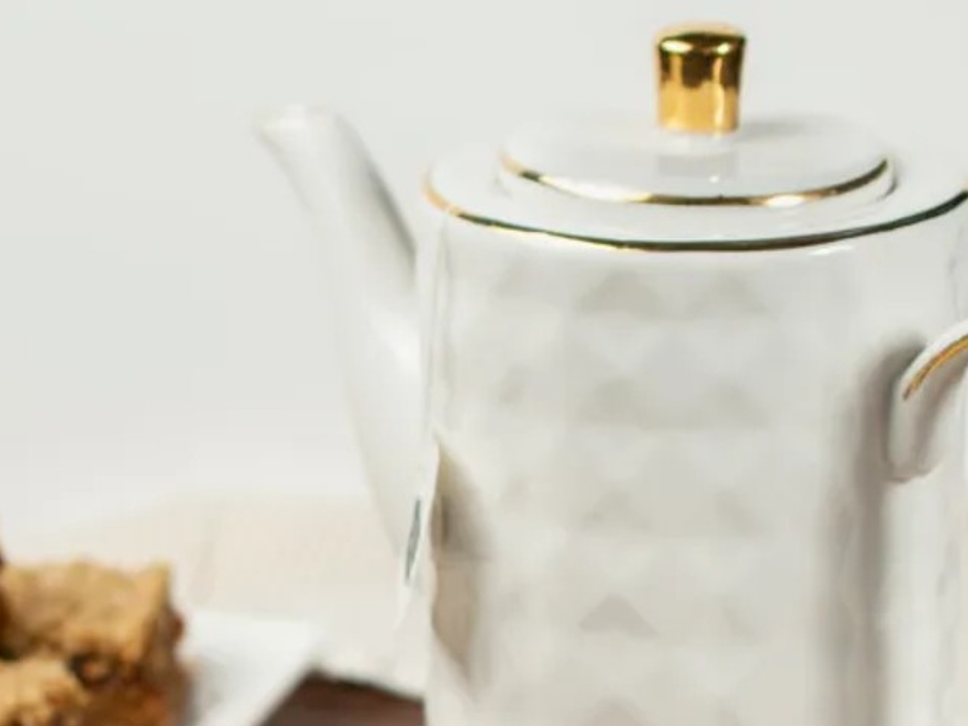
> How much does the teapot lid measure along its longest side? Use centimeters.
9.7
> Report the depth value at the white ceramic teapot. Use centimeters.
78.2
